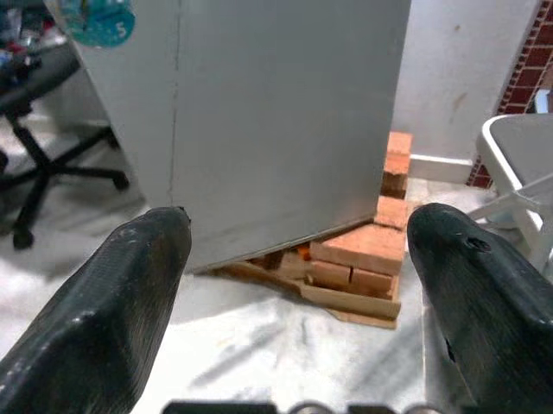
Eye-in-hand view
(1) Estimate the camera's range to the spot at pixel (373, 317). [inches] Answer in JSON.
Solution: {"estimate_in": 33.6}
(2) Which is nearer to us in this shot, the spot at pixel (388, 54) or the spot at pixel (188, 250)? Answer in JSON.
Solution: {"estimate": "spot at pixel (188, 250)"}
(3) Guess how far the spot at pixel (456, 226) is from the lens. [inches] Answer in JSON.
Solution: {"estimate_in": 3.3}
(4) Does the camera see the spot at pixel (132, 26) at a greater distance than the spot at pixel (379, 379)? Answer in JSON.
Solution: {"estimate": false}
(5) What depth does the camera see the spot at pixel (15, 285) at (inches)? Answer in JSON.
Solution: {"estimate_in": 39.8}
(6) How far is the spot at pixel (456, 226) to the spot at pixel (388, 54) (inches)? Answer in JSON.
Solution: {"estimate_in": 21.3}
